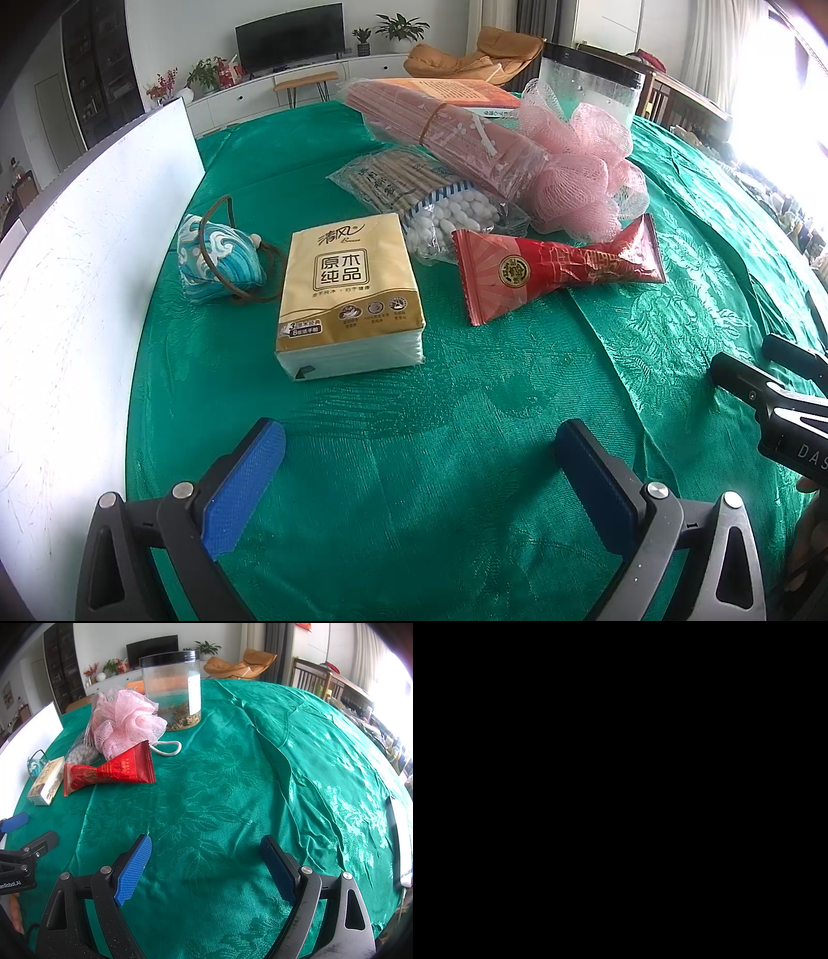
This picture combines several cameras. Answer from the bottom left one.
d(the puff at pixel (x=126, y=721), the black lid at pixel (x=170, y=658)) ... 9 cm
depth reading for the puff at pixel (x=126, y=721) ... 14 cm
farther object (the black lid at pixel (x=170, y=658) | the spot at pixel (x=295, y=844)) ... the black lid at pixel (x=170, y=658)
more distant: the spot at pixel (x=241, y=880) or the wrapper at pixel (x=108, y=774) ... the wrapper at pixel (x=108, y=774)
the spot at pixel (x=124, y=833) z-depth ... 12 cm
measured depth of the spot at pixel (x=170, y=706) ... 19 cm
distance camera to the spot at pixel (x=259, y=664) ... 144 cm
